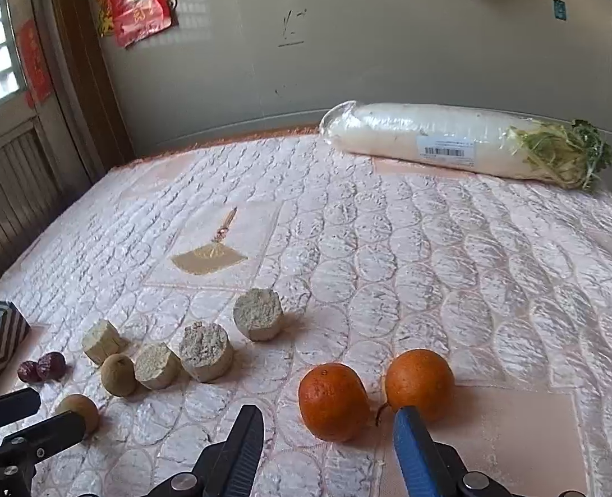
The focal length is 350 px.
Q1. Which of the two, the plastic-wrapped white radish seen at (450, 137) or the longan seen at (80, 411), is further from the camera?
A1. plastic-wrapped white radish

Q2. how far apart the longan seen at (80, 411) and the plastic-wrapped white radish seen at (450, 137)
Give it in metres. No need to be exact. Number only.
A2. 0.38

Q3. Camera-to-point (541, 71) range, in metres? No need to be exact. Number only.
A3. 0.54

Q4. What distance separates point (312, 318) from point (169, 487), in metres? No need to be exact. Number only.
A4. 0.15

